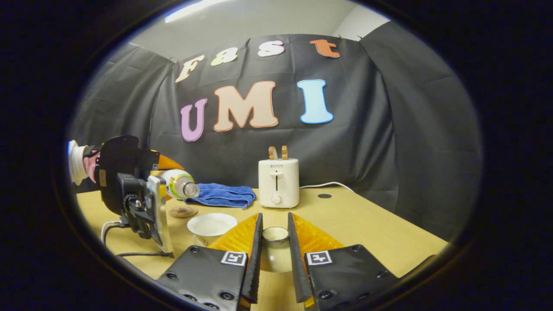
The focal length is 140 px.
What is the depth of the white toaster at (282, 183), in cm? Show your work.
True size ≈ 12.9 cm
Edges: (259, 183), (298, 183)
Size in pixels = 298 - 259 = 39 px
Distance from the camera = focal length * true size / size in pixels = 140 * 12.9 / 39 = 46.3 cm
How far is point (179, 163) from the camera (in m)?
0.833
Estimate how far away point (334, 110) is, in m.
0.661
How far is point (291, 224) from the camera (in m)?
0.117
